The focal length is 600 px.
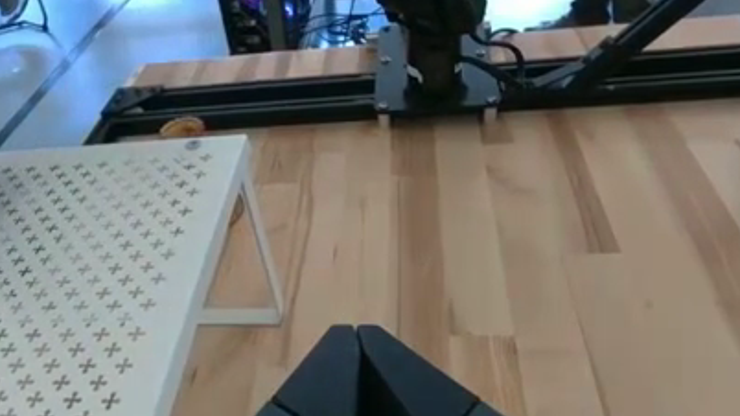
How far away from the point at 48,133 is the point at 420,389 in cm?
289.7

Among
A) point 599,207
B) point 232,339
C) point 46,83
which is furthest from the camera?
point 46,83

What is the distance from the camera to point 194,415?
39.5cm

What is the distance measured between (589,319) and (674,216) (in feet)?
0.47

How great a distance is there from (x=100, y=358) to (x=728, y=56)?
2.282ft

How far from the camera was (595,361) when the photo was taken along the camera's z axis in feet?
1.34

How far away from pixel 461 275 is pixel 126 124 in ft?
1.47

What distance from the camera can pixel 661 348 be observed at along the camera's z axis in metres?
0.41

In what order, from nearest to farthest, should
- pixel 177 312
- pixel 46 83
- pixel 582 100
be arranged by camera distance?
pixel 177 312 < pixel 582 100 < pixel 46 83

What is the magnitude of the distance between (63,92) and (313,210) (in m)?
2.80

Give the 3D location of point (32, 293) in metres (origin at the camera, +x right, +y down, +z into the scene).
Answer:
(-0.161, 0.040, 0.266)

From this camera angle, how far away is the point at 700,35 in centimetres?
75.2

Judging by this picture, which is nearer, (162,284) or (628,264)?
(162,284)

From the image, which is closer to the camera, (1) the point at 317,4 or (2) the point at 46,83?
(1) the point at 317,4

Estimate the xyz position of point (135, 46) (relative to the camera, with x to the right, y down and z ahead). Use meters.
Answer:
(-1.297, -0.888, 3.228)

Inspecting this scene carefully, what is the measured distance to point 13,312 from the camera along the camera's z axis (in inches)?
10.15

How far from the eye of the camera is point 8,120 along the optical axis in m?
2.69

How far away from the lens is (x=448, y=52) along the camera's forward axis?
24.89 inches

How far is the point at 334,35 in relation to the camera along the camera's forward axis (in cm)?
260.5

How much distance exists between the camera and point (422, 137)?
0.65 meters

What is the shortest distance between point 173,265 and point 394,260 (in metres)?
0.26

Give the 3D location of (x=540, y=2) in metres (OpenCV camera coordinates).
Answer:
(0.825, -1.005, 3.122)

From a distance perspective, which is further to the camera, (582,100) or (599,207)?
(582,100)
